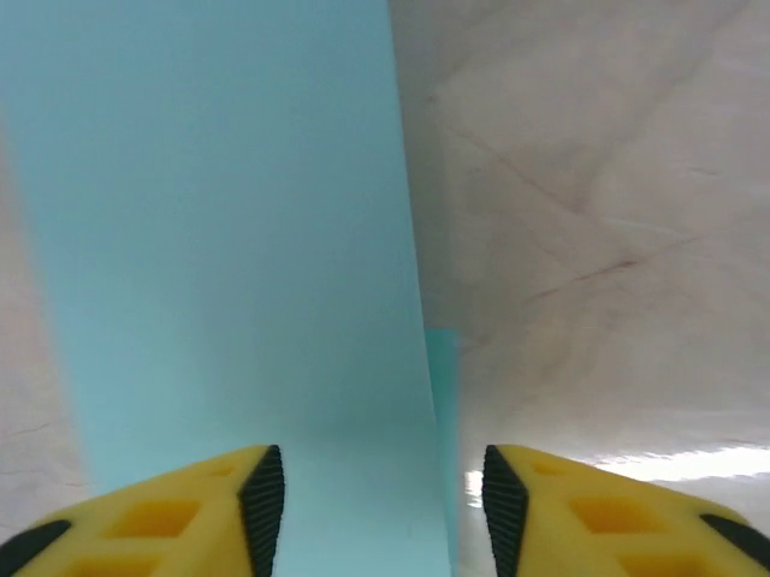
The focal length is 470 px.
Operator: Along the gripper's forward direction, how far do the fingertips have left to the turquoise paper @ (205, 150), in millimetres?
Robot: 63 millimetres.
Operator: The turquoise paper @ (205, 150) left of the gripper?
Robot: Yes.
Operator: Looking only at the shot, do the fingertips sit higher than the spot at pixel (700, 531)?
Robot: Yes.
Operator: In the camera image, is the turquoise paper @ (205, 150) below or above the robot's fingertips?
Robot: Above.
